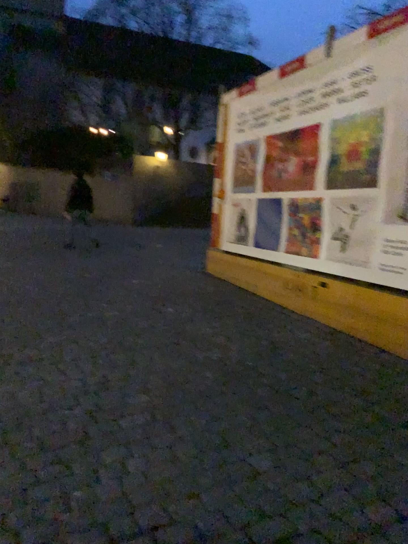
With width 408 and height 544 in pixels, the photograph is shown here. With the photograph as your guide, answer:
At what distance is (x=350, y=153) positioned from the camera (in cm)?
398

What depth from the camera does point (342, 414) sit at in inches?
102

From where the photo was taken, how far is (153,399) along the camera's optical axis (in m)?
2.75

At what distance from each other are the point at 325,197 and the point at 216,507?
3145 millimetres

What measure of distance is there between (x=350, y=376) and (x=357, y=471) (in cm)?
106

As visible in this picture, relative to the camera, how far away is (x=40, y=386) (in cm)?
290

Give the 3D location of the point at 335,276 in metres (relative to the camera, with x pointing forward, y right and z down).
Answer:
(4.16, 1.22, 0.09)

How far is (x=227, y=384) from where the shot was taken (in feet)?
9.73

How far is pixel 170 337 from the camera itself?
152 inches

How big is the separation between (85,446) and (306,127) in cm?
367

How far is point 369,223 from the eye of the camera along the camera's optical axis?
3738mm

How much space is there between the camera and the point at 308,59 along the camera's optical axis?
4.60 m

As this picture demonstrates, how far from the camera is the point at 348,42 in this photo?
3986 mm

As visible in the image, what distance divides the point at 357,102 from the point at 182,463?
129 inches

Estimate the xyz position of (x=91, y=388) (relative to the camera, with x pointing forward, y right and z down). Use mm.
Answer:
(2873, -712, 782)

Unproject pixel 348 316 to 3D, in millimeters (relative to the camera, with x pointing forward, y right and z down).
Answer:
(3951, 1273, 443)

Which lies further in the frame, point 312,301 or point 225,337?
point 312,301

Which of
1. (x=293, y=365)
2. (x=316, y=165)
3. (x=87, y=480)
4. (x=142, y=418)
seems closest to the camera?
(x=87, y=480)

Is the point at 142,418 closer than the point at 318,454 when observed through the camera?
No

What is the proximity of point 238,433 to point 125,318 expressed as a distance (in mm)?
2232

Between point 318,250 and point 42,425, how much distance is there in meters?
3.00

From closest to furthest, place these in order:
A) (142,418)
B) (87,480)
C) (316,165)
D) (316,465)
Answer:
1. (87,480)
2. (316,465)
3. (142,418)
4. (316,165)
